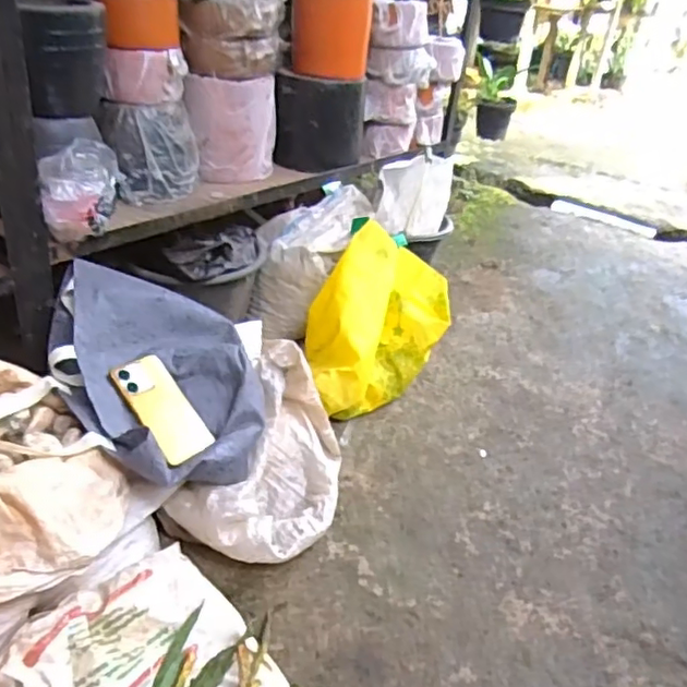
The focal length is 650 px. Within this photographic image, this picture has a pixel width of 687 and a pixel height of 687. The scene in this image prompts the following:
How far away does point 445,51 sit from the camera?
1.490 meters

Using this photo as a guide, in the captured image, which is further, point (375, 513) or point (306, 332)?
point (306, 332)

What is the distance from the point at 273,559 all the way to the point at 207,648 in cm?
13.2

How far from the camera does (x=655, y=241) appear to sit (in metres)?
2.096

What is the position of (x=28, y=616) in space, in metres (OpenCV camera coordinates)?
(-0.354, 0.308, 0.728)

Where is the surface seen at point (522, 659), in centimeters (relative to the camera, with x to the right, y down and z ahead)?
(22.6, 39.8, 81.5)

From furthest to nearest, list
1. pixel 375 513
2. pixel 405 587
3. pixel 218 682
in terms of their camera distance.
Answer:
1. pixel 375 513
2. pixel 405 587
3. pixel 218 682

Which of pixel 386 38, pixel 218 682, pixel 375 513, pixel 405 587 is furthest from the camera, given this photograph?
pixel 386 38

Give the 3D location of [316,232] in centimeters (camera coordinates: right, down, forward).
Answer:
(-5.5, -22.7, 132.7)

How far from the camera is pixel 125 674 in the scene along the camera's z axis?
712 millimetres

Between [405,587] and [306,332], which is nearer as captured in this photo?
[405,587]

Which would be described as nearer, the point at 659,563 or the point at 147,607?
the point at 147,607

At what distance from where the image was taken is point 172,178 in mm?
1143

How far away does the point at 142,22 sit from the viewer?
103.2cm

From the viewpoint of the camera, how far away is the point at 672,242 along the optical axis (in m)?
2.089

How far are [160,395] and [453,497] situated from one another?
488 millimetres

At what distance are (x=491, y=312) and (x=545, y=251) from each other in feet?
1.459

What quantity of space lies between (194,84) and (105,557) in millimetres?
803

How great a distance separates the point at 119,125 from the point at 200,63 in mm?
181

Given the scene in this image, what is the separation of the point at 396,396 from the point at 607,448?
0.398 m

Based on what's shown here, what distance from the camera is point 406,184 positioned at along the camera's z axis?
1.449 m

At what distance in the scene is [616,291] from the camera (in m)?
1.691

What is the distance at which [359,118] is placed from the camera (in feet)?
4.580
